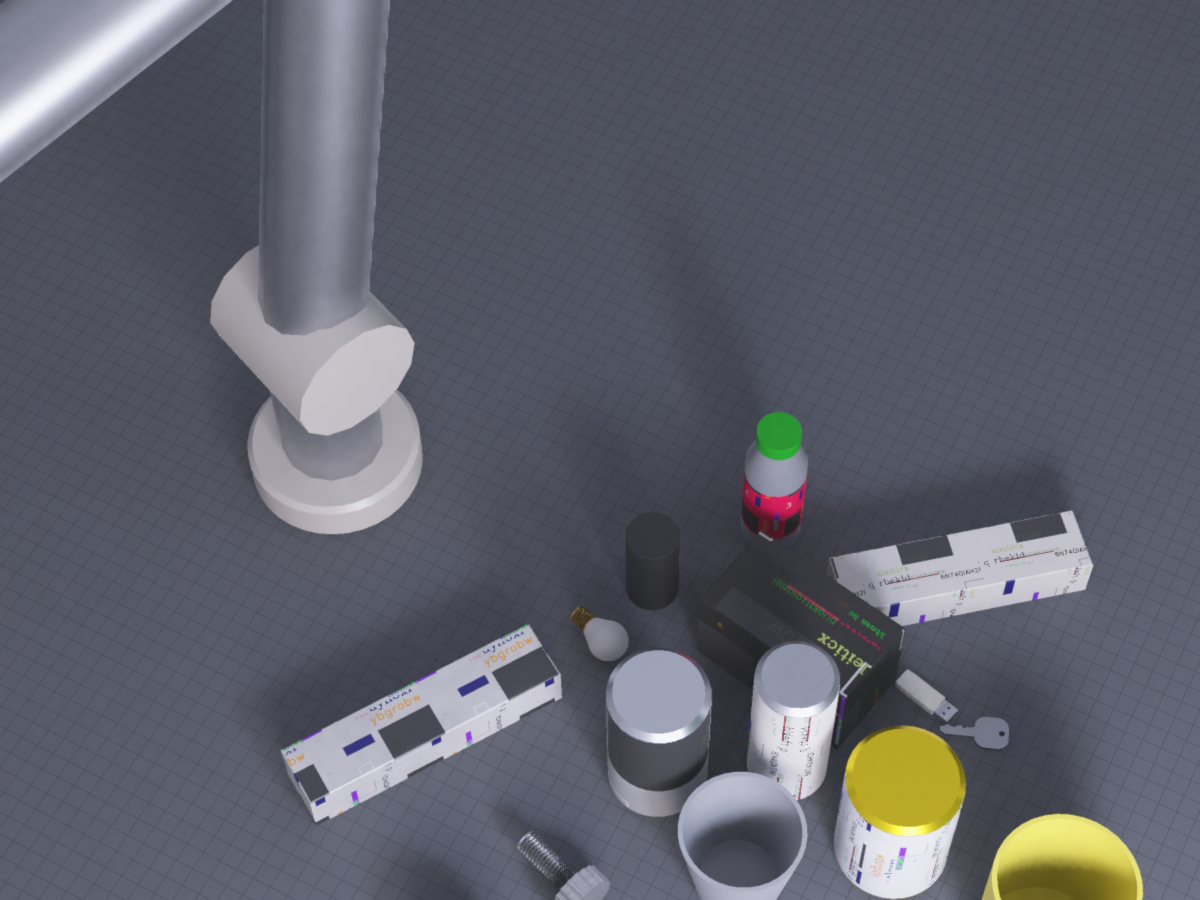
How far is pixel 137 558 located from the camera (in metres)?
1.693

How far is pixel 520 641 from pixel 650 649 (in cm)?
13.0

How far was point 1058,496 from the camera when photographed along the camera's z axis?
5.611 feet

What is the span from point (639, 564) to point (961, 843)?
28.0 centimetres

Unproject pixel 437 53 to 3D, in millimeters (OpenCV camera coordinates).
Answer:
(-131, -320, 1940)

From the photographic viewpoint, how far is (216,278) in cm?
182.3

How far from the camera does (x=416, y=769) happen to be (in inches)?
62.86

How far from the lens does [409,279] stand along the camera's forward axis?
1.820m

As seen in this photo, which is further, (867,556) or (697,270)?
(697,270)

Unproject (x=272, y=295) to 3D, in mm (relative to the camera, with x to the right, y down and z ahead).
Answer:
(-208, -98, 1529)

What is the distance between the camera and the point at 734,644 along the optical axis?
1.599m

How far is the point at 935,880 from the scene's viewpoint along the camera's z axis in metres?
1.551

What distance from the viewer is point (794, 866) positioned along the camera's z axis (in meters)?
1.482

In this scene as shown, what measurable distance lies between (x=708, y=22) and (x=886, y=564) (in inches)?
21.19

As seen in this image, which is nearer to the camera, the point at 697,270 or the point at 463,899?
the point at 463,899

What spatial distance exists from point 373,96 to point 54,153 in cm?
56.9

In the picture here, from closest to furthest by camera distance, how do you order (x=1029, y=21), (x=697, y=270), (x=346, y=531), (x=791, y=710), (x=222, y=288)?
1. (x=791, y=710)
2. (x=222, y=288)
3. (x=346, y=531)
4. (x=697, y=270)
5. (x=1029, y=21)
